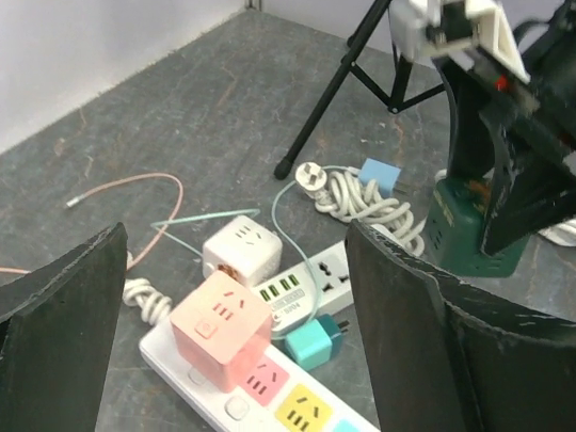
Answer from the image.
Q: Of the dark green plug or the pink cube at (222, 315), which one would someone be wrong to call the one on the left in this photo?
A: the dark green plug
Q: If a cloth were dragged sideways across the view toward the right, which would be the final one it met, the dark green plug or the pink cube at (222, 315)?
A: the dark green plug
